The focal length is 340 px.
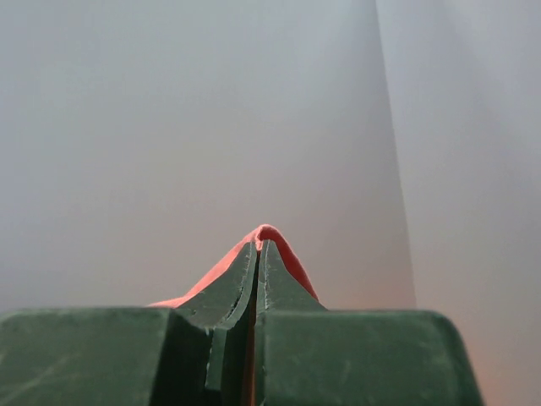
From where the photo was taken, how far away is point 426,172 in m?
0.658

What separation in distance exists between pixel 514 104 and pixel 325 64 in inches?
14.54

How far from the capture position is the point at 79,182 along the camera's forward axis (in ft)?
2.439

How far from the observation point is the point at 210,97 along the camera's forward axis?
690 millimetres

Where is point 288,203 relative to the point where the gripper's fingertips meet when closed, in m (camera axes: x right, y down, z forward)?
(0.043, -0.024, 0.616)

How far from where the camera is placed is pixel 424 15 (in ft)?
1.752

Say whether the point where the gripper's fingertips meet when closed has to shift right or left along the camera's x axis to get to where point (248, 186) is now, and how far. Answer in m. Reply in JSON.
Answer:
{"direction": "left", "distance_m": 0.047}

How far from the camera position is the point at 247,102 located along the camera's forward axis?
69.5cm

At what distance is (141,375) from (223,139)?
712mm

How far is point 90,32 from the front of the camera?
64.8 centimetres

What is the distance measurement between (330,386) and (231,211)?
29.40 inches

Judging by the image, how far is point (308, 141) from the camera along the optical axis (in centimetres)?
72.3

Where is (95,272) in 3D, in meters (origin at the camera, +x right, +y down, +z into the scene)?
(-0.435, 0.166, 0.818)

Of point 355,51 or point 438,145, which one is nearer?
point 438,145

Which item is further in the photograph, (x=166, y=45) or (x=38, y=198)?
(x=38, y=198)

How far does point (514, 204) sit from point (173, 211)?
25.15 inches

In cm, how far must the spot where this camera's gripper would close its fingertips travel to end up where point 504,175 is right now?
42.7

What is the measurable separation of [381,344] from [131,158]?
0.774 meters

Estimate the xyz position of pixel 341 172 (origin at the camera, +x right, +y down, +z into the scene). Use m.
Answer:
(0.153, -0.072, 0.745)

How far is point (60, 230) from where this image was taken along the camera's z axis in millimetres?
780

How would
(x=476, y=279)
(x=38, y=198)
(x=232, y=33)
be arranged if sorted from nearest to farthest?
(x=476, y=279) < (x=232, y=33) < (x=38, y=198)

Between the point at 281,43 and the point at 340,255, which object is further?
the point at 340,255

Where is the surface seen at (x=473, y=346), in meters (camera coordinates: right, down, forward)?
(0.382, 0.267, 0.626)

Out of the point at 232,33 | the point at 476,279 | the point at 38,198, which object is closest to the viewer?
the point at 476,279

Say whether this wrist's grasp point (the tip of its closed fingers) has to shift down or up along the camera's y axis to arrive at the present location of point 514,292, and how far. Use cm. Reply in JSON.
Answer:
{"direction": "down", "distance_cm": 10.2}

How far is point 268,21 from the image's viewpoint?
0.647 m

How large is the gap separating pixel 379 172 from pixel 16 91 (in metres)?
0.788
